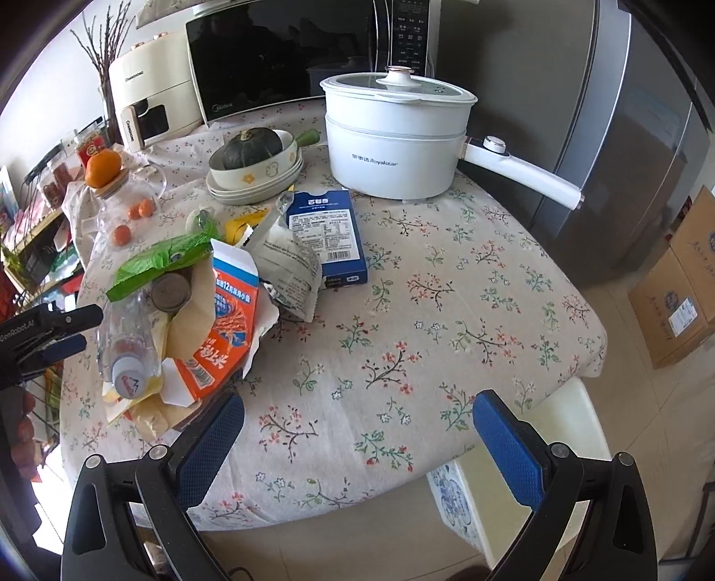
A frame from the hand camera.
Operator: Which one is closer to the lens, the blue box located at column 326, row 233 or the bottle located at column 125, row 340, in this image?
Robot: the bottle
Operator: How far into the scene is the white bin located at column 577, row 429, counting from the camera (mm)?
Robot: approximately 283mm
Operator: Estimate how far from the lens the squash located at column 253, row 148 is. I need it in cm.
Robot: approximately 33.2cm
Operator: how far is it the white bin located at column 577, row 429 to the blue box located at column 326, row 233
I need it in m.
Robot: approximately 0.449m
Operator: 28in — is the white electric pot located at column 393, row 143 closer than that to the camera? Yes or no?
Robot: yes
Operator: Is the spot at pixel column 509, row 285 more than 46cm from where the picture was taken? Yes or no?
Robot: no
